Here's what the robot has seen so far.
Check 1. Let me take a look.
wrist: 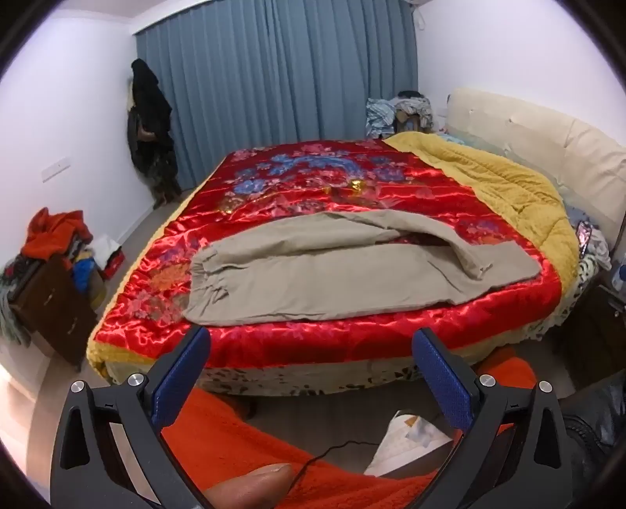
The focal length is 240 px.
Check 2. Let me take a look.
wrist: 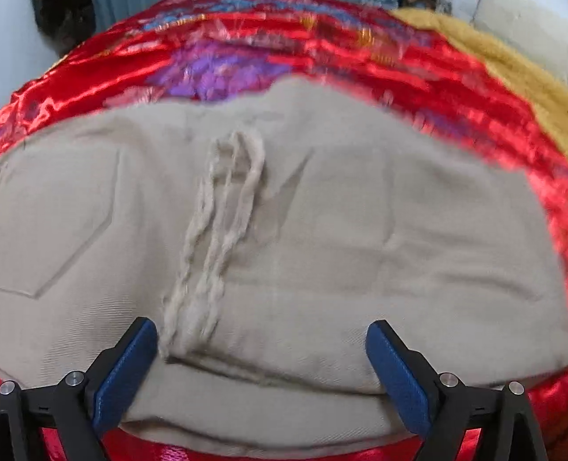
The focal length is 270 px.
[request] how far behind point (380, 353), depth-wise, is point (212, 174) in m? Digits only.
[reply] 0.075
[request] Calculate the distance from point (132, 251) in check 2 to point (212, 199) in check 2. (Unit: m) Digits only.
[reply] 0.056
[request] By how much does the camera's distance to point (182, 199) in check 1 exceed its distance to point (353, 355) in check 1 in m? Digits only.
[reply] 2.130
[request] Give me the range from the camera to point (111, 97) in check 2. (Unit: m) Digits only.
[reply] 0.262
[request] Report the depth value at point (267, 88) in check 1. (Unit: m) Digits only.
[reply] 2.111
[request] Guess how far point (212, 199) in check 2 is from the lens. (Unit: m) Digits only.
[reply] 0.157
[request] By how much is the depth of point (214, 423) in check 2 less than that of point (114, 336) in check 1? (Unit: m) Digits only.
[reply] 0.325
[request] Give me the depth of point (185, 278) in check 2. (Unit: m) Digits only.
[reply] 0.121
